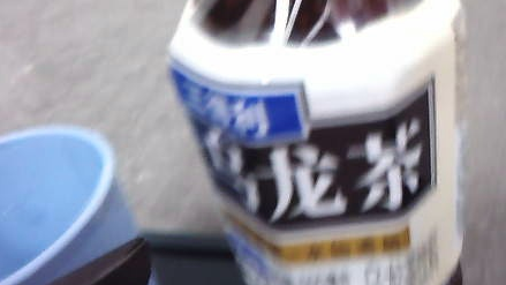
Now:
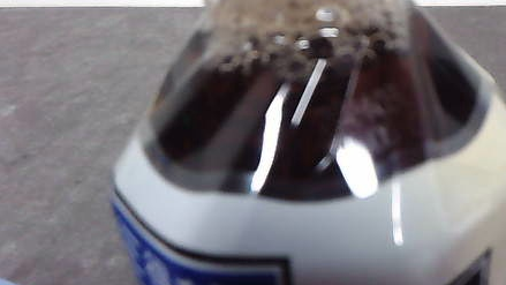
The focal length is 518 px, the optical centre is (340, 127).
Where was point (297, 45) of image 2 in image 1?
moved
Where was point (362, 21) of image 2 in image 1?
moved
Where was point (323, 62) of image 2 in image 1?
moved
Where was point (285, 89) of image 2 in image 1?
moved
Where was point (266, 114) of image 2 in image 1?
moved
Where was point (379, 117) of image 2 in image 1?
moved
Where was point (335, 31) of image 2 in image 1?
moved
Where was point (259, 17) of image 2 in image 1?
moved
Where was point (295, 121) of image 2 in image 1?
moved
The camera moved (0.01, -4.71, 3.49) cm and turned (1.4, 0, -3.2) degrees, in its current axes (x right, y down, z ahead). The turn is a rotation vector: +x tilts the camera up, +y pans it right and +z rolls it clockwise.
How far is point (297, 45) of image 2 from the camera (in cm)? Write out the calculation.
Same point in image 1: it moved, so can't triangulate
Depth ≈ 7.5 cm
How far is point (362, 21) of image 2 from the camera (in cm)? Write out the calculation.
Same point in image 1: it moved, so can't triangulate
Depth ≈ 8.0 cm
